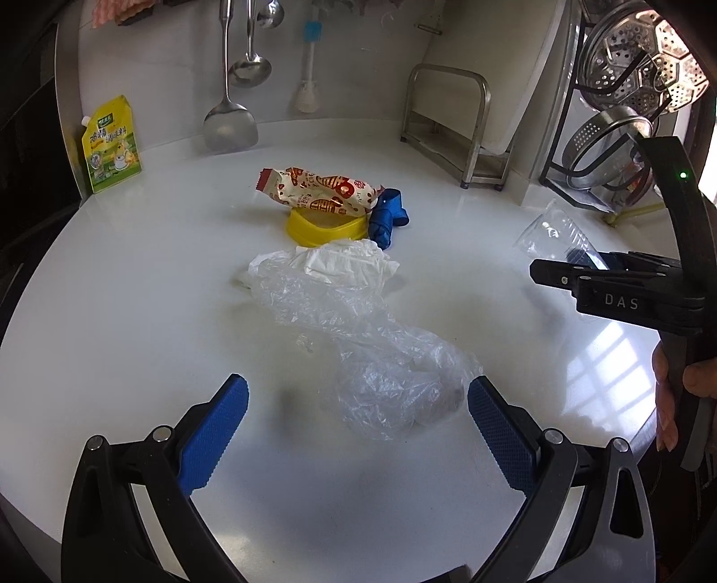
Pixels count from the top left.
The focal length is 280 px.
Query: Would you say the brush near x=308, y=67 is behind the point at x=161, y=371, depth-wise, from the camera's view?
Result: yes
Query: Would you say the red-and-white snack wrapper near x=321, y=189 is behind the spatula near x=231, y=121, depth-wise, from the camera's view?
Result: no
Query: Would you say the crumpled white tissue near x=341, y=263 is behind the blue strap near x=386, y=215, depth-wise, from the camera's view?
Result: no
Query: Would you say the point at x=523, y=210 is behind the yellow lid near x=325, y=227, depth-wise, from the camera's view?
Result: yes
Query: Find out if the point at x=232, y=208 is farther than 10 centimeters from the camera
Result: yes
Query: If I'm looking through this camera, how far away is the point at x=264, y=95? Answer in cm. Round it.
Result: 36 centimeters
